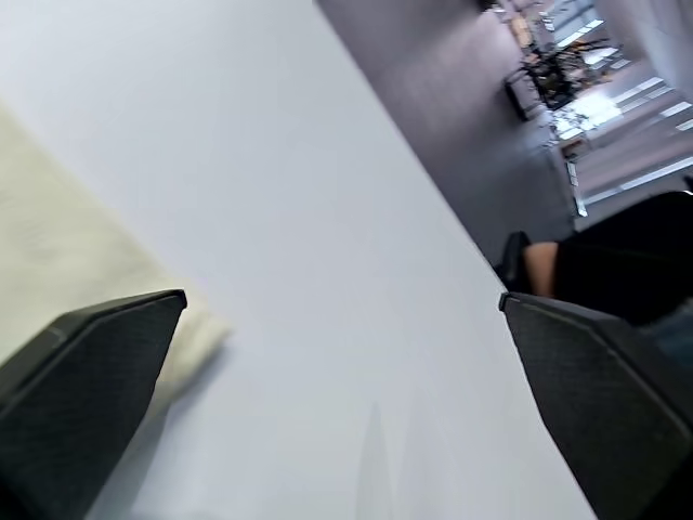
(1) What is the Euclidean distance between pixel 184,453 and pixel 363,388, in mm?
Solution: 85 mm
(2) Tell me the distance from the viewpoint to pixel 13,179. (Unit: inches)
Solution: 3.6 in
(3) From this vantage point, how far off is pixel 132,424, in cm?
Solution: 7.6 cm
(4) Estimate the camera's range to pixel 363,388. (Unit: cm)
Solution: 16.3 cm
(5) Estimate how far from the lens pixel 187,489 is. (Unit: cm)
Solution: 9.8 cm
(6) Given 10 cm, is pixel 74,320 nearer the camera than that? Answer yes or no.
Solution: yes
